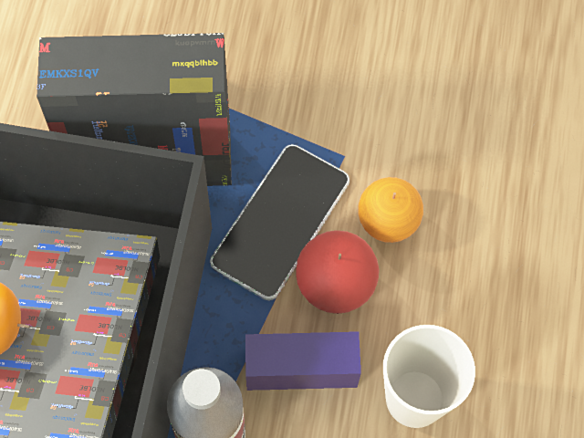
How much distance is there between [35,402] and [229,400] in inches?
6.49

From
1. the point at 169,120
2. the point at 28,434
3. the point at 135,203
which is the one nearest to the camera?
the point at 28,434

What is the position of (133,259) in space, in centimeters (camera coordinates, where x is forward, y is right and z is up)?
(110.0, -14.6, -3.8)

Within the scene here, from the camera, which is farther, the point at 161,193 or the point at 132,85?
the point at 161,193

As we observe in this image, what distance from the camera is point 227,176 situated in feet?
3.963

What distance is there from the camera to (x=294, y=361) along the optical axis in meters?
1.105

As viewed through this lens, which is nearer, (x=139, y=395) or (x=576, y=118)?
(x=139, y=395)

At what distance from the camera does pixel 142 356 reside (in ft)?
3.789

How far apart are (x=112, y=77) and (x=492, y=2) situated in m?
0.483

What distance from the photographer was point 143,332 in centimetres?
116.4

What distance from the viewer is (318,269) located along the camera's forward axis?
3.682 feet

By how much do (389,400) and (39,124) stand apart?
0.472 meters

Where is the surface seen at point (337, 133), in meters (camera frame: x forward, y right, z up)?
(1.255, 0.048, 0.090)

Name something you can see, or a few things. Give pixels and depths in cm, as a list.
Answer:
- phone (279, 222): 120.6 cm
- block (302, 360): 110.6 cm

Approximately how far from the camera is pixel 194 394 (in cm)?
95.3

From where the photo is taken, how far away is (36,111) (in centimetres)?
125.8

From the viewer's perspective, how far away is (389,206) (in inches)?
45.66

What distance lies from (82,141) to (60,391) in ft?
0.723
